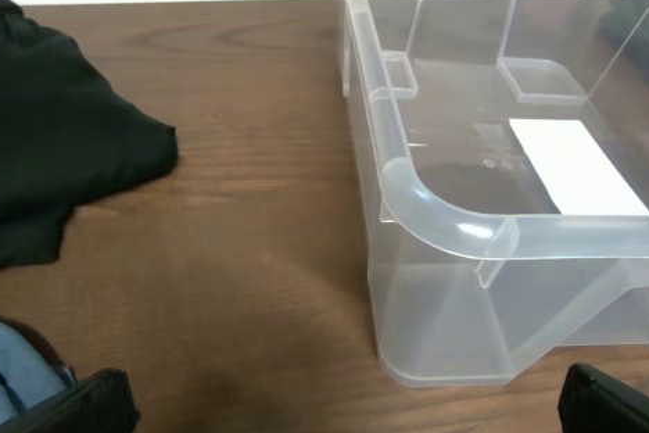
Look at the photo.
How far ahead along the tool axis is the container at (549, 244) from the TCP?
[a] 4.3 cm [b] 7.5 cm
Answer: a
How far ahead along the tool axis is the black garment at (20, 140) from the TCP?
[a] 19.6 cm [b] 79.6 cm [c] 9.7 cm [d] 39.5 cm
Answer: a
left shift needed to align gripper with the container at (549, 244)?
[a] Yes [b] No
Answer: b
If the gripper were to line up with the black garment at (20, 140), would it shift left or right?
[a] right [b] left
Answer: b
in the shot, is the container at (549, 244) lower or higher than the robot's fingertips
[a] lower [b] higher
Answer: b
